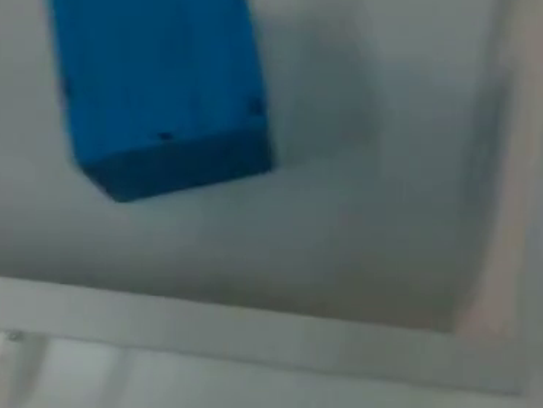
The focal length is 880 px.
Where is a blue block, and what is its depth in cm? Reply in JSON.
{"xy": [163, 92], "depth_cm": 23.1}
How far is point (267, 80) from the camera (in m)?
0.29
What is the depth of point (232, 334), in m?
0.25
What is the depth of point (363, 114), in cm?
28.4
